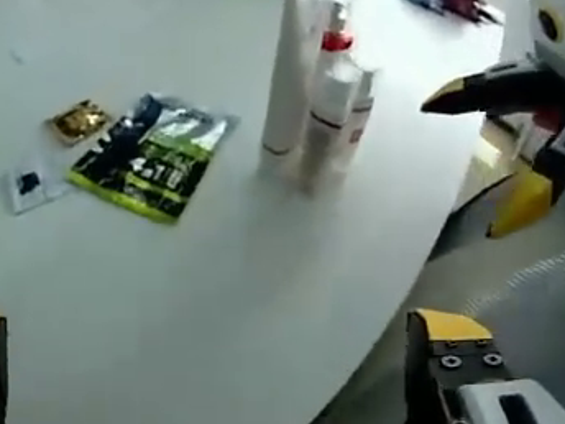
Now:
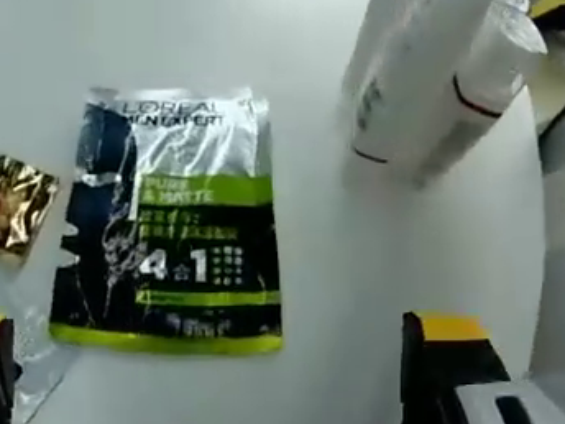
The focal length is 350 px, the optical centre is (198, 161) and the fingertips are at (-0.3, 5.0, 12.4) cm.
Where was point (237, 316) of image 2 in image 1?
[163, 201]
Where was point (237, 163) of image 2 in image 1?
[204, 142]
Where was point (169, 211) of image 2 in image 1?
[158, 147]
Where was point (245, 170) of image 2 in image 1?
[206, 146]
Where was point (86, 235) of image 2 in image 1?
[112, 143]
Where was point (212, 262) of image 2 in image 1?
[164, 173]
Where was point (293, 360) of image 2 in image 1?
[180, 233]
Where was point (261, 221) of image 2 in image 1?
[200, 168]
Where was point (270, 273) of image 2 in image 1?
[188, 189]
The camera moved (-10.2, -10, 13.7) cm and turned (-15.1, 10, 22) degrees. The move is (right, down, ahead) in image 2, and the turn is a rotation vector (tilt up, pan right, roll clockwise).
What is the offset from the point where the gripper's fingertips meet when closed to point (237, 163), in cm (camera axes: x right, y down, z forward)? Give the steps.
In image 1: (204, 142)
Lens distortion: small
Corrected for the turn = (204, 142) rotated by (15.1, -10, -22) degrees = (116, 58)
Parallax in x = 116 − 237 = -121 px
Pixels from centre = 116 − 198 = -82 px
Depth = (focal length × move right − pixels from centre × move ahead) / parallax = (350 × (-10.2) − (-82) × 13.7) / (-121) = (-3570 − (-1123.4)) / (-121) = -2446.6 / (-121) = 20.2 cm
Right of the camera = (x − centre x) × depth / focal length = (237 − 198) × 20.2 / 350 = 2.3 cm
Down from the camera = (y − centre y) × depth / focal length = (163 − 161) × 20.2 / 350 = 0.1 cm
Offset = (right, down, depth) − fingertips = (2.3, 0.1, 20.2) − (-0.3, 5.0, 12.4) = (2.6, -4.9, 7.8) cm
Between the fingers? no
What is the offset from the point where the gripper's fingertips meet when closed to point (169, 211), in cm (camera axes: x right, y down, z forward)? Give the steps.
In image 1: (158, 147)
Lens distortion: small
Corrected for the turn = (158, 147) rotated by (15.1, -10, -22) degrees = (71, 81)
Parallax in y = 81 − 211 = -130 px
Pixels from centre = 81 − 161 = -80 px
Depth = (focal length × move down − pixels from centre × move ahead) / parallax = (350 × (-10) − (-80) × 13.7) / (-130) = (-3500 − (-1096)) / (-130) = -2404 / (-130) = 18.5 cm
Right of the camera = (x − centre x) × depth / focal length = (169 − 198) × 18.5 / 350 = -1.5 cm
Down from the camera = (y − centre y) × depth / focal length = (211 − 161) × 18.5 / 350 = 2.6 cm
Offset = (right, down, depth) − fingertips = (-1.5, 2.6, 18.5) − (-0.3, 5.0, 12.4) = (-1.2, -2.4, 6.1) cm
Between the fingers? no
